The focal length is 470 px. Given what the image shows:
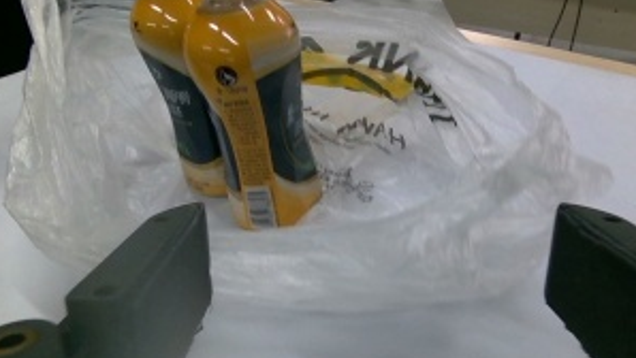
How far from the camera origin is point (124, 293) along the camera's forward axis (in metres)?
0.066

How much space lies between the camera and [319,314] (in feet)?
0.800

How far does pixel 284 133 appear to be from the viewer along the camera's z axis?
0.249m

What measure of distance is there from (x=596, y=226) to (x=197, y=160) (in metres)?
0.250

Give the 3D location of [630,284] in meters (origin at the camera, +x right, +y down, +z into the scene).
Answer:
(0.050, 0.017, 0.071)

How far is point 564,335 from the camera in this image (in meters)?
0.219

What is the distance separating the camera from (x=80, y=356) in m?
0.065

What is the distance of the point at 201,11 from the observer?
223 millimetres

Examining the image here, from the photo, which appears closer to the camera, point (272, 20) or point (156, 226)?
point (156, 226)

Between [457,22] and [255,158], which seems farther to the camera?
[457,22]

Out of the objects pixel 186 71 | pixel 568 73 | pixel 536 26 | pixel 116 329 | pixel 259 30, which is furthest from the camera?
pixel 536 26

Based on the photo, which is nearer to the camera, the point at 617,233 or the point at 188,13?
the point at 617,233

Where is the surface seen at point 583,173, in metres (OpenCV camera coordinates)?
(0.183, -0.004, 0.311)

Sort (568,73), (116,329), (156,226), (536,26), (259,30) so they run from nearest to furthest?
(116,329) → (156,226) → (259,30) → (568,73) → (536,26)

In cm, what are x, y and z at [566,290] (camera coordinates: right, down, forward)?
(4.9, 2.2, 8.8)

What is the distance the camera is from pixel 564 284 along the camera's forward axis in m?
0.089

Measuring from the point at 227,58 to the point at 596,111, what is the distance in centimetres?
30.5

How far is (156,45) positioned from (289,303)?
0.156 m

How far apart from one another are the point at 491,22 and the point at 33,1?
1.500 meters

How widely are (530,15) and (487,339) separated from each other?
4.858ft

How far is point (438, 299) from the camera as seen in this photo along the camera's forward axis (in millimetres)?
237

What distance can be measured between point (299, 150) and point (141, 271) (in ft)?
0.633

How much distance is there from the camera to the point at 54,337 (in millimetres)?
61
